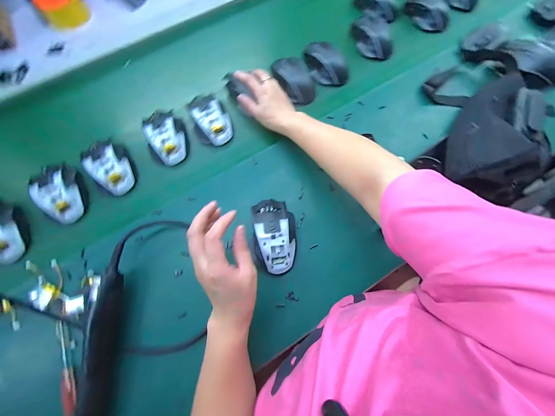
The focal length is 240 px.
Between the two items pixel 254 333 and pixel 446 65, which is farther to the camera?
pixel 446 65

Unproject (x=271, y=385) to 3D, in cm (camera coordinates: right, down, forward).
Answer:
(-0.7, 20.2, 27.6)

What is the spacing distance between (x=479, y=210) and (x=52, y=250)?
0.569 metres

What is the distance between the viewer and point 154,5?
61.6 centimetres

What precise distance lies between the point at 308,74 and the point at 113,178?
43.0 centimetres

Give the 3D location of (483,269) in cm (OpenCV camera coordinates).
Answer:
(13.9, 4.2, 16.4)

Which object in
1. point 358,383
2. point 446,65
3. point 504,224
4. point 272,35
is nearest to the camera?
point 504,224

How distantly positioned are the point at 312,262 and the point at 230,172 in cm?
21.8

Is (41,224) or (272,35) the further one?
(272,35)

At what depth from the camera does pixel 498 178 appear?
378 millimetres

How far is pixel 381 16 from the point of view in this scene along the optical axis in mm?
566

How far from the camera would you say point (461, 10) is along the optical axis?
1.878ft

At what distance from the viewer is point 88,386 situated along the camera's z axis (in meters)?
0.323

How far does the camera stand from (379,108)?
0.486 meters

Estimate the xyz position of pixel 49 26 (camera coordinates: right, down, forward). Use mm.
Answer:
(-545, -434, 582)

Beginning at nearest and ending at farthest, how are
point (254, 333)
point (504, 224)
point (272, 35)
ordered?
1. point (504, 224)
2. point (254, 333)
3. point (272, 35)

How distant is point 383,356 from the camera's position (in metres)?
0.204

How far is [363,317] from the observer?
0.249 meters

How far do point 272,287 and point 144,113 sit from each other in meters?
0.492

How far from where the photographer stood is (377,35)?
0.504m

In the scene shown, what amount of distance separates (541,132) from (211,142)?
0.554 meters

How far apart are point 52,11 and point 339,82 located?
65.8 cm

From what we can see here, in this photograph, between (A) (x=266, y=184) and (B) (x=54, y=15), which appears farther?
(B) (x=54, y=15)
